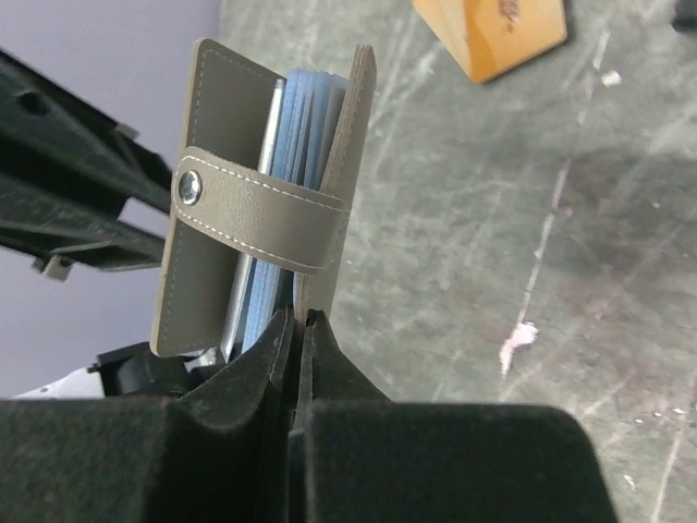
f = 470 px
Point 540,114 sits 0.243 meters from the camera.
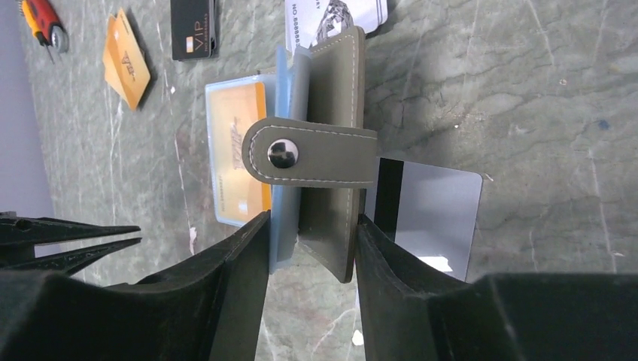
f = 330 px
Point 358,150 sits 0.115 meters from the camera.
